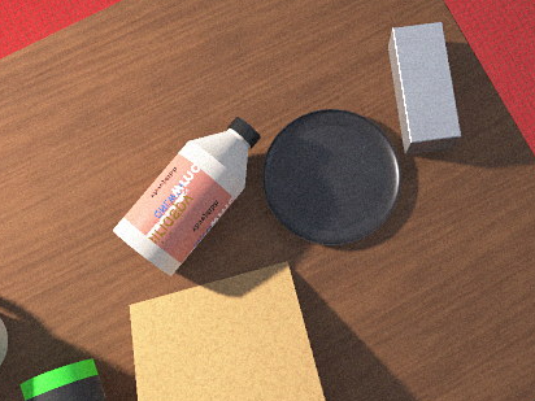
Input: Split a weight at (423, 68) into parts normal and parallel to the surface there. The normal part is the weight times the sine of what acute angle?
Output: roughly 90 degrees
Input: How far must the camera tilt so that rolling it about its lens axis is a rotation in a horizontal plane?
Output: roughly 12 degrees
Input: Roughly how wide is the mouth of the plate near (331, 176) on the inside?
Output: roughly 132 mm
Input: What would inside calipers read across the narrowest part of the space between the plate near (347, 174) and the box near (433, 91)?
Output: roughly 8 mm
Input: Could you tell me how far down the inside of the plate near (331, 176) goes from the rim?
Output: roughly 8 mm
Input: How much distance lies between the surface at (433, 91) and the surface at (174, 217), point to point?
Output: roughly 263 mm
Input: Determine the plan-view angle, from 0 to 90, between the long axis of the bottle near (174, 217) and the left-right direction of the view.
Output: roughly 51 degrees
